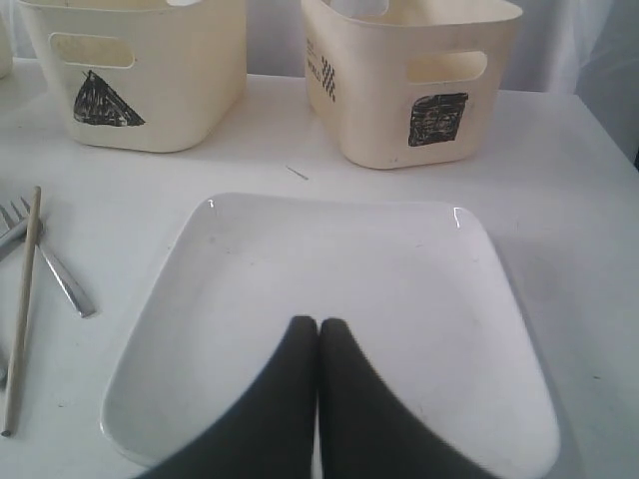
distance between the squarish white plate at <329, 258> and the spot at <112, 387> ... 0.183 m.
